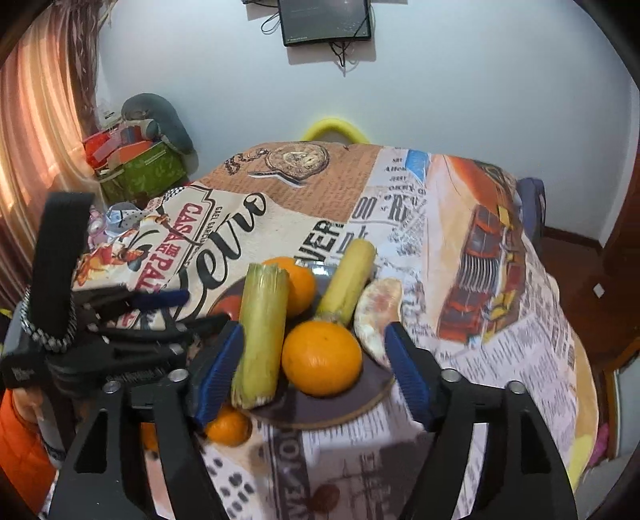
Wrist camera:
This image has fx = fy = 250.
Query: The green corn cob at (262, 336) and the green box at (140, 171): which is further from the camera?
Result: green box
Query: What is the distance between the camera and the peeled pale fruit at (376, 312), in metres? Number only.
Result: 0.226
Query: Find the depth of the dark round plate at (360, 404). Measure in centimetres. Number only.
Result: 16.6
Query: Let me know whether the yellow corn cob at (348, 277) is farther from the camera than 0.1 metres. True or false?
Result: True.
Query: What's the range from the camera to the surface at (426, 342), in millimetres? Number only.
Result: 213
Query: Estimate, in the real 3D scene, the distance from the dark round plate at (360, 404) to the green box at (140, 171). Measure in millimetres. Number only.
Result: 1506
